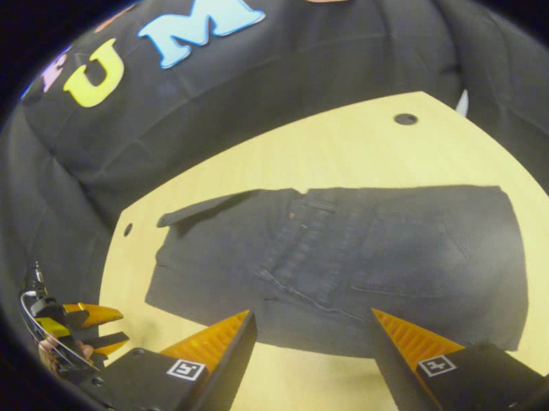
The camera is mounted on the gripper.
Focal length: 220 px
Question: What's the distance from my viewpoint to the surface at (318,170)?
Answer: 35.8 cm

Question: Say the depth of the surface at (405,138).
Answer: 33.3 cm

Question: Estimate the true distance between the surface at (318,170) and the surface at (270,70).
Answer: 39.1 cm

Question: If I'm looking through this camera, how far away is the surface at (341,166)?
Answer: 34.2 cm

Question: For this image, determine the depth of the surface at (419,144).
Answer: 31.1 cm

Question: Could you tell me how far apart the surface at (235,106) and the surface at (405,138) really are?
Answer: 46.5 cm

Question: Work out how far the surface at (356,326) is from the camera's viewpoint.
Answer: 18.0 cm

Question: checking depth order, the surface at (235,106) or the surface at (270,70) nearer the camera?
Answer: The surface at (270,70)

